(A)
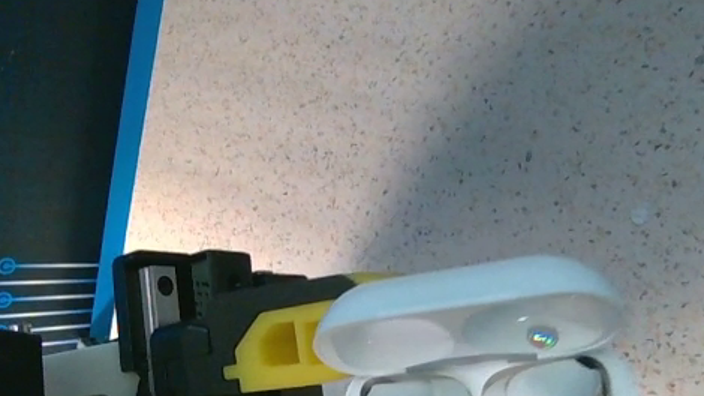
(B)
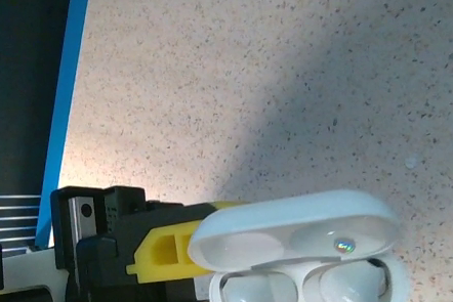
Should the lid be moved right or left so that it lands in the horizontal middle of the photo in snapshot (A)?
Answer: Left
